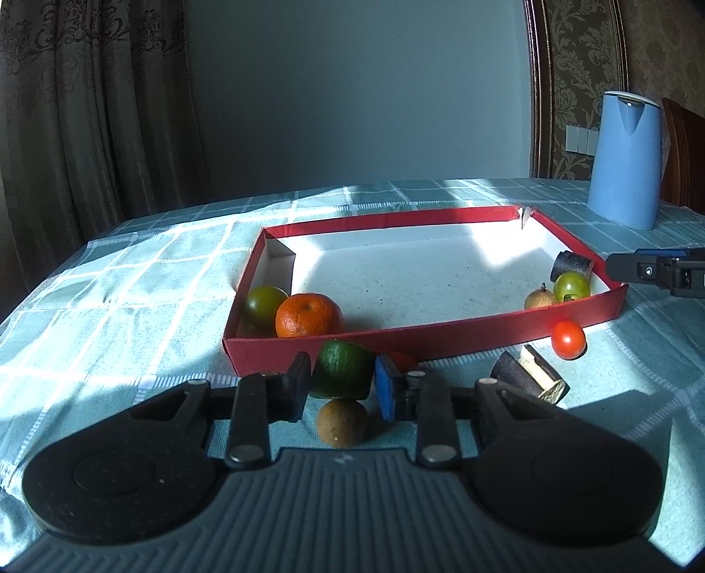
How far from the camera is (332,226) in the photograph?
0.350 m

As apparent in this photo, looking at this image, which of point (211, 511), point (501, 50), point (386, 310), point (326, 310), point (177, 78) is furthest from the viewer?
point (177, 78)

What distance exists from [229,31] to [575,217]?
1257mm

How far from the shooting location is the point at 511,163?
39.64 inches

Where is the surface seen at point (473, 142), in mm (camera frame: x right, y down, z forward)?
(445, -474, 1002)

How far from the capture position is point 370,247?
1.147 feet

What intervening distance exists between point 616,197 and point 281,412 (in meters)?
0.592

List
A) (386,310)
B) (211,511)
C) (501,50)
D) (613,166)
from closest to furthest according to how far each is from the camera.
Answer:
(211,511) < (386,310) < (613,166) < (501,50)

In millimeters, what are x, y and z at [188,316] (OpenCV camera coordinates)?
(-136, 32, 265)

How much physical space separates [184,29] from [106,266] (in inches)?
45.18

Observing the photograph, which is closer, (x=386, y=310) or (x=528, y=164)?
(x=386, y=310)

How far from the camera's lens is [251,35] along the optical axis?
924 millimetres

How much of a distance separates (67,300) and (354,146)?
1.007m

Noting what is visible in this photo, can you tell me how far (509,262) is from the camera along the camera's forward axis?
30.6 centimetres

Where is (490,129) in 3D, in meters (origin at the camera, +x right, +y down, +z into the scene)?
(0.504, -0.517, 0.965)

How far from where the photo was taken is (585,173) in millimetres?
856

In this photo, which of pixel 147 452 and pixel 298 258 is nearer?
pixel 147 452

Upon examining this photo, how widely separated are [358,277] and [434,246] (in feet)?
0.332

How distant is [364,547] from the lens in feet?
0.122

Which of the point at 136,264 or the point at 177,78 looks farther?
the point at 177,78

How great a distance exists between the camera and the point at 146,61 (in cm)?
79.0

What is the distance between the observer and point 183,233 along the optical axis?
0.448m

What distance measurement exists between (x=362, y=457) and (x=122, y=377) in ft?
0.724
